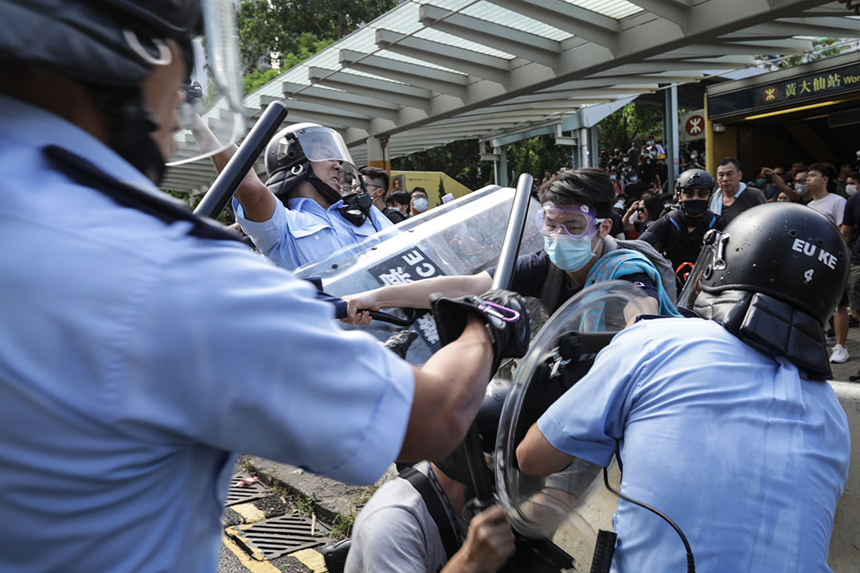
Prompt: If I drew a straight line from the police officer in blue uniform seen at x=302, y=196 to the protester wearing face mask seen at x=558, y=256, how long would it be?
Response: 2.8 ft.

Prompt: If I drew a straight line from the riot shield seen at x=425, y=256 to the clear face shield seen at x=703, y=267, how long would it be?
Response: 2.4 ft.

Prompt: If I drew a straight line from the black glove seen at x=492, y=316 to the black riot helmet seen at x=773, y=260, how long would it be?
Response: 2.4 ft.

